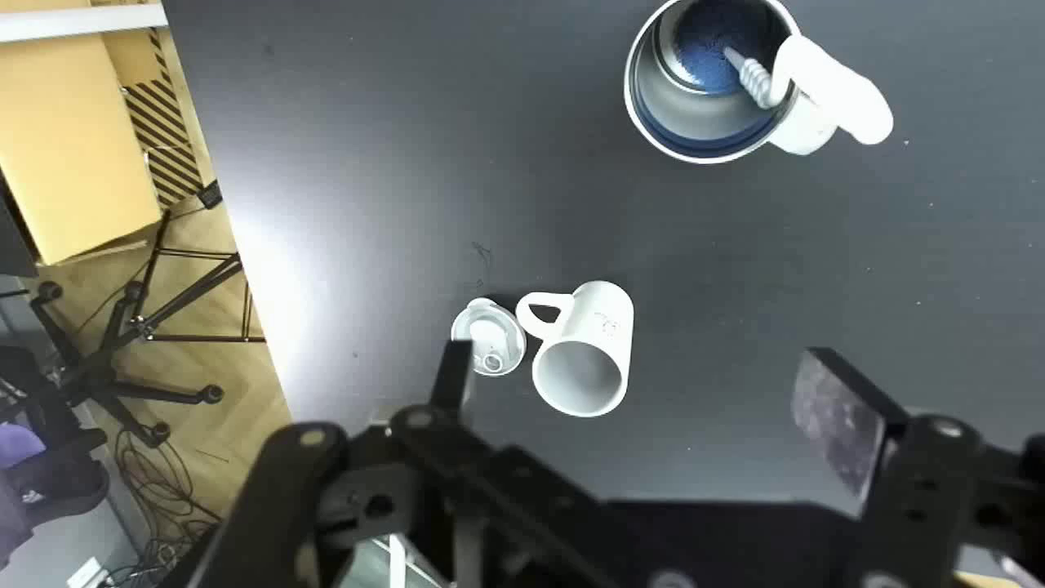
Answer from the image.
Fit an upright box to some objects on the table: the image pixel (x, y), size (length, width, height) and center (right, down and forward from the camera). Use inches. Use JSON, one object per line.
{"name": "white mug", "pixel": [580, 367], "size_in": [4.5, 3.3, 5.0], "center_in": [2.1, 1.6, 22.9]}

